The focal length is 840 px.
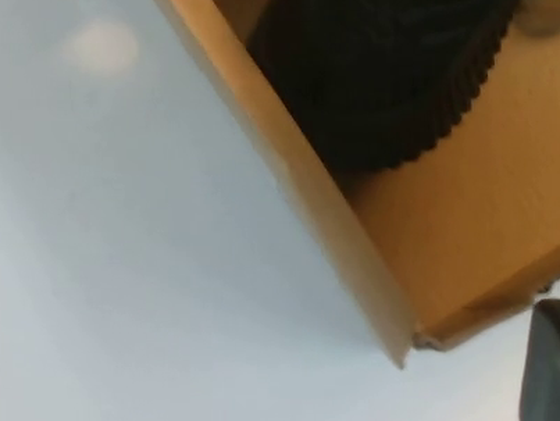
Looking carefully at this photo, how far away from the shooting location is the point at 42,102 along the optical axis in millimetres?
377

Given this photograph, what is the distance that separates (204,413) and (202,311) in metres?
0.041

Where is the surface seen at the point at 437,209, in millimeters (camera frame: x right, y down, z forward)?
(64, -1, 344)

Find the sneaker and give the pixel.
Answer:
(420, 36)

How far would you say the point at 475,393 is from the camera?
13.35 inches

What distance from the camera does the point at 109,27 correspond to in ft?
1.243

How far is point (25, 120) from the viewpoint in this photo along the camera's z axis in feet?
1.235

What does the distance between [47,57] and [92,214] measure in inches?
2.98

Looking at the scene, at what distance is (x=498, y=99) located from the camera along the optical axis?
35.2 cm

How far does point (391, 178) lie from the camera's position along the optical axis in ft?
1.142

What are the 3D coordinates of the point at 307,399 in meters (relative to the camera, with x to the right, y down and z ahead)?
(0.011, 0.077, 0.345)

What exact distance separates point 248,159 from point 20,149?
10.2cm

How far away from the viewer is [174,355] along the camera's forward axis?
0.353 metres

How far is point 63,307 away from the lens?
14.23 inches

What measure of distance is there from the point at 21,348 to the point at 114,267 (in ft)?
0.170
